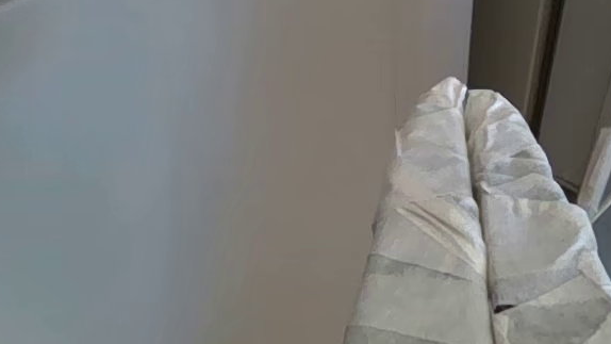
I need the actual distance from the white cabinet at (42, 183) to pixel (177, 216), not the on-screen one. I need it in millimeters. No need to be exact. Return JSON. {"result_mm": 67}
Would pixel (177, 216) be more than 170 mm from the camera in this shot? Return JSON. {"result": true}
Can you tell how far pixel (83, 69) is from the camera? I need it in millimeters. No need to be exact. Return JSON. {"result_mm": 245}
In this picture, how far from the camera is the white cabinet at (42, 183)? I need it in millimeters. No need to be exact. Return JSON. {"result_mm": 259}
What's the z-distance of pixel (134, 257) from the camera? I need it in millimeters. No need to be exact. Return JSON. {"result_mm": 310}
